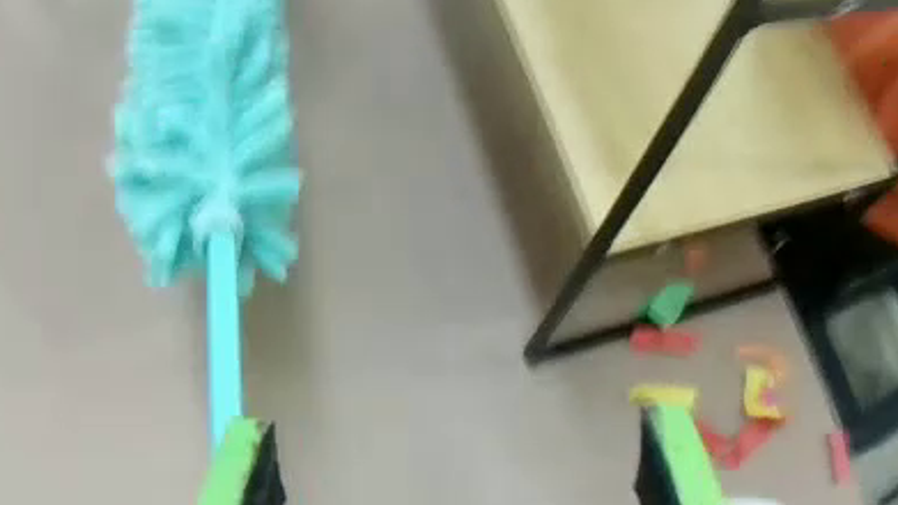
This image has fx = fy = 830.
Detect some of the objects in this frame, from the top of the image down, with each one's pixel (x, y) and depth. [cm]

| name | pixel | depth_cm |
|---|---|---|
| green toy block | [667, 306] | 54.0 |
| red toy block | [644, 338] | 53.6 |
| orange toy block | [768, 356] | 53.6 |
| yellow toy block | [761, 384] | 52.5 |
| yellow toy block | [646, 395] | 51.8 |
| red toy block | [837, 441] | 50.7 |
| red toy block | [724, 451] | 50.2 |

